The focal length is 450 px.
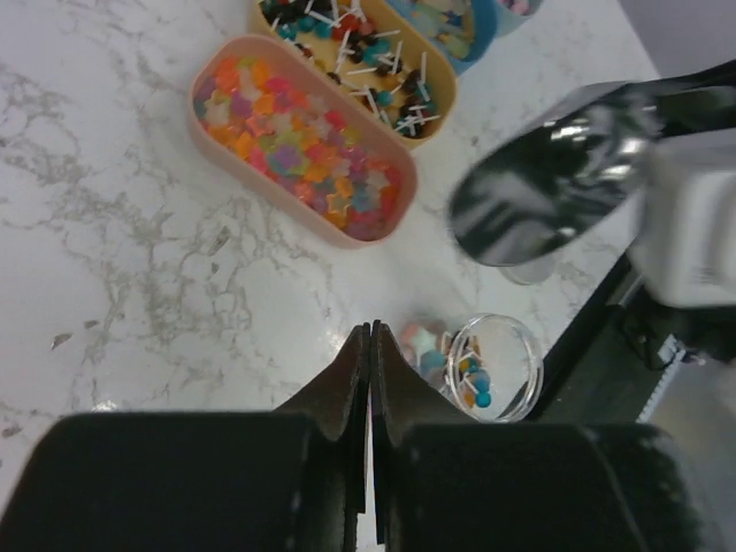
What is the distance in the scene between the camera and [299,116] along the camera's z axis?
1.231 feet

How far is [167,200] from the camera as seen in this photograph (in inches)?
13.43

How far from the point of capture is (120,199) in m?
0.328

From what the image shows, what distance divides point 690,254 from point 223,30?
0.388 metres

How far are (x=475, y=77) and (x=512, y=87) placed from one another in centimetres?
5.1

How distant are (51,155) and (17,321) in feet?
0.380

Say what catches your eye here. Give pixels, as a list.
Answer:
- small clear jar [493,368]

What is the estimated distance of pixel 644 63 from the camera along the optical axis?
623 millimetres

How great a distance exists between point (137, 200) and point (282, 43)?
16.4 cm

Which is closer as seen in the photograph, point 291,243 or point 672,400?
point 291,243

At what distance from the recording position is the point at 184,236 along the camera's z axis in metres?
0.344

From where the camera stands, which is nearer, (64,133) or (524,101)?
(64,133)

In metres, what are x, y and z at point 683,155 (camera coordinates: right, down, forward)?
(0.080, -0.032, 0.116)

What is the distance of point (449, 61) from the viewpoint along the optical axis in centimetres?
42.0

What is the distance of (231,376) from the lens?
1.141ft

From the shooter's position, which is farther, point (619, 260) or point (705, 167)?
point (619, 260)

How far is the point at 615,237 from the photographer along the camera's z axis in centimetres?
55.8

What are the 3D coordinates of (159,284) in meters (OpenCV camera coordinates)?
(-0.160, 0.005, 0.333)
